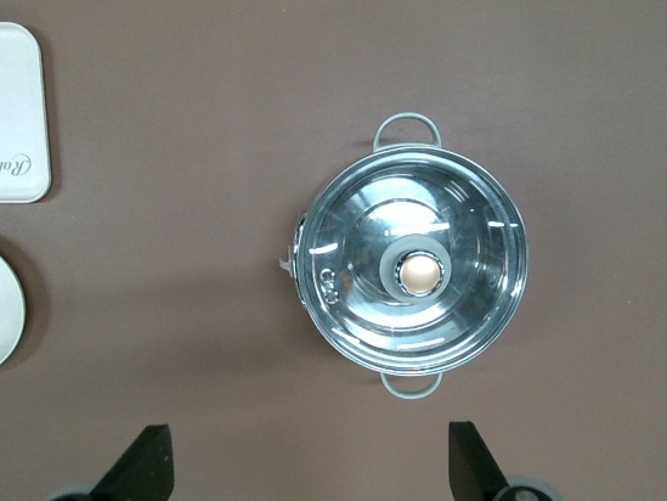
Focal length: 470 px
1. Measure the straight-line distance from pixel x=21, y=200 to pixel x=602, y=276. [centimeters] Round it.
77
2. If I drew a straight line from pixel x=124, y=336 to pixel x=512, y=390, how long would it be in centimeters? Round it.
53
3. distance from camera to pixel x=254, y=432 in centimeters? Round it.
65
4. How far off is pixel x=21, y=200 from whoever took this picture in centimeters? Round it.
61
